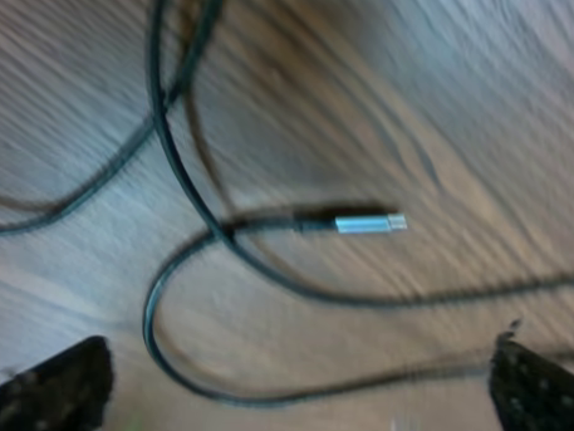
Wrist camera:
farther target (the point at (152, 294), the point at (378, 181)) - the point at (152, 294)
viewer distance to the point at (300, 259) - 17.6 cm
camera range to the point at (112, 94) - 13.5 cm
